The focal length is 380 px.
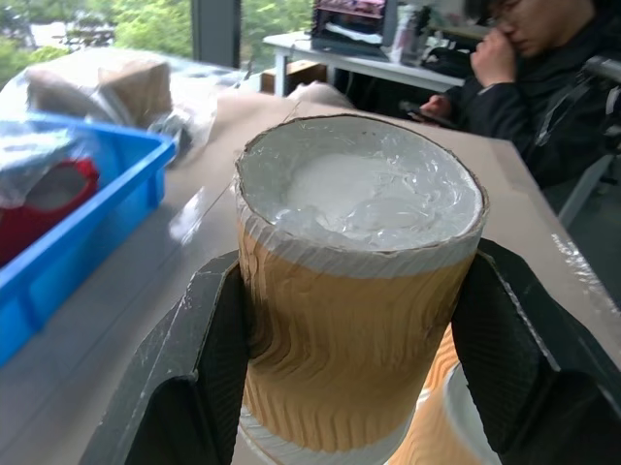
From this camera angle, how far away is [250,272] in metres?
0.077

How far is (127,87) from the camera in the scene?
15.66 inches

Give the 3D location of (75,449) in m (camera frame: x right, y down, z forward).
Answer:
(-0.113, 0.105, 0.183)

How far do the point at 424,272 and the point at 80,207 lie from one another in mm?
247

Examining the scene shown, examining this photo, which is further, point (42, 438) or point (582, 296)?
point (582, 296)

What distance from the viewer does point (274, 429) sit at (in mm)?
93

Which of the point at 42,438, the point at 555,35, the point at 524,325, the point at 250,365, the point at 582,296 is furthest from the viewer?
the point at 555,35

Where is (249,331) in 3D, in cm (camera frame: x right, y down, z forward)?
(-1.3, 2.1, 8.3)

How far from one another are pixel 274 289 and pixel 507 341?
4.2 cm

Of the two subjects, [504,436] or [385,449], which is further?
[385,449]

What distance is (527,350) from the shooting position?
0.061m

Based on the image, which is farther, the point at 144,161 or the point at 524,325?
the point at 144,161

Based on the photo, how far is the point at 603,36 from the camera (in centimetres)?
81.5

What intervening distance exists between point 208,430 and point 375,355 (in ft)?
0.110

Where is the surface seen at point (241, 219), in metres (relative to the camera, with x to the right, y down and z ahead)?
(-0.013, -0.003, 0.075)

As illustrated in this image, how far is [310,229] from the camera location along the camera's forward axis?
0.068 meters

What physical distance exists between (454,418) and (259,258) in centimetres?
11.5

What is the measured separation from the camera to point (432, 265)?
0.224 feet

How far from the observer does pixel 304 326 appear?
7.3cm

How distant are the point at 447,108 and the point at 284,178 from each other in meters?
1.066

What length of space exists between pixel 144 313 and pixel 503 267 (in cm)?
23.9

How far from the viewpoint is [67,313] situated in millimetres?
244

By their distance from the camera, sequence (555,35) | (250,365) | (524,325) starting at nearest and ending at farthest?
(524,325), (250,365), (555,35)
